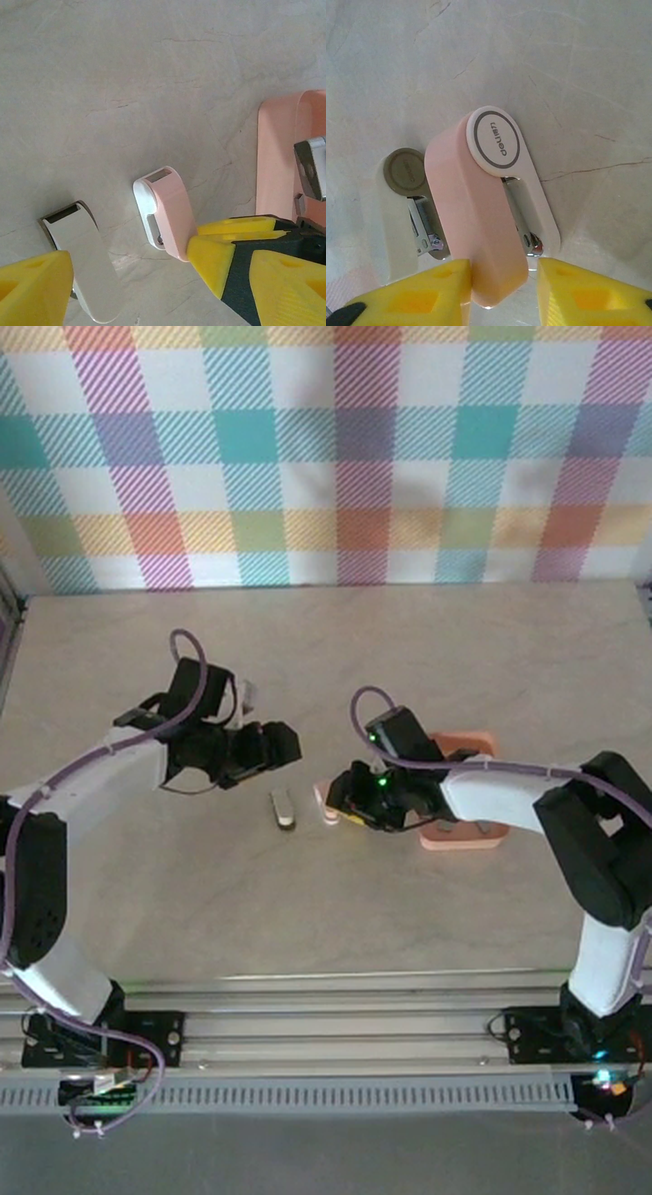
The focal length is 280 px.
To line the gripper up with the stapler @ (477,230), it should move 0.008 metres to the left and 0.015 metres up.
